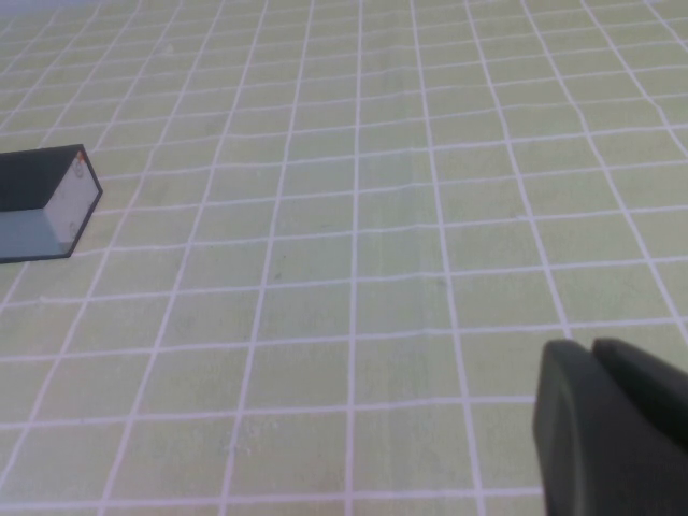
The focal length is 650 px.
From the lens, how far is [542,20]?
55.6 centimetres

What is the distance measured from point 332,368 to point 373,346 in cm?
2.2

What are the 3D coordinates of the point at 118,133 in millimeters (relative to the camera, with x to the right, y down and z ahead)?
(-174, -108, 511)

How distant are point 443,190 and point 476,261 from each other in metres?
0.063

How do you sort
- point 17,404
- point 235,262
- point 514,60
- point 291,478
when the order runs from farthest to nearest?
point 514,60 > point 235,262 > point 17,404 > point 291,478

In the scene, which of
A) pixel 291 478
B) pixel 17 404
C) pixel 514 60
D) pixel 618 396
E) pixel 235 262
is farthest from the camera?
pixel 514 60

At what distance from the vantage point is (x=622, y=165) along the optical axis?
38.4 centimetres

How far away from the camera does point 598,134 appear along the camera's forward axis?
414 millimetres

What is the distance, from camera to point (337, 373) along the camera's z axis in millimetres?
298

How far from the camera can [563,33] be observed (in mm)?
532

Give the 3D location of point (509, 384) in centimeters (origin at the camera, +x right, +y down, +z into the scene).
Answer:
(7.2, 4.8, 28.1)

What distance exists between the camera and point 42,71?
0.634 metres

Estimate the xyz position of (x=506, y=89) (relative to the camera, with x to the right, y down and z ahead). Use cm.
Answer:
(11.9, -13.2, 47.5)

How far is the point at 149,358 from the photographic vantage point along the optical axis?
0.322 meters

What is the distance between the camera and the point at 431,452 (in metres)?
0.261

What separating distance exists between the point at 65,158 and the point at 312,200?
0.156 m

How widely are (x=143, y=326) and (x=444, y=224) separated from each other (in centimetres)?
17.2

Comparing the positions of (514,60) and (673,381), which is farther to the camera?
(514,60)

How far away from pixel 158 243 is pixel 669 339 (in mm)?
278

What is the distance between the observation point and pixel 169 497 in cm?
26.3

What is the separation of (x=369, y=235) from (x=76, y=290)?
168mm

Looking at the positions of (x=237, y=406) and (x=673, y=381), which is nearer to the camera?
(x=673, y=381)

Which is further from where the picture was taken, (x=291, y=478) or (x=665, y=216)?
(x=665, y=216)
